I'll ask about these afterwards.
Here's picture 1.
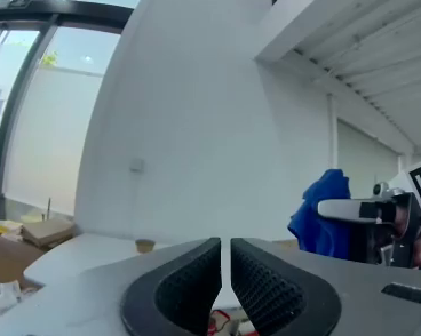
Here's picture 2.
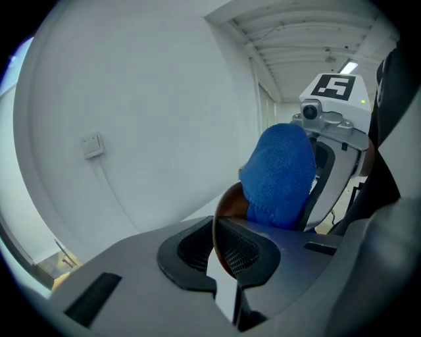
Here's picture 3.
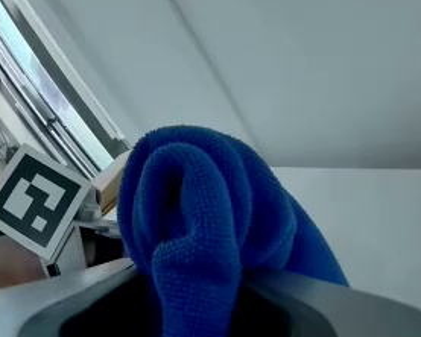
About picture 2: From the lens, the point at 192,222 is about 0.09 m away.
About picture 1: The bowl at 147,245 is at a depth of 0.95 m.
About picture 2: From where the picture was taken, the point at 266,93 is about 2.45 m away.
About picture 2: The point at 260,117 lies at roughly 1.49 m from the camera.
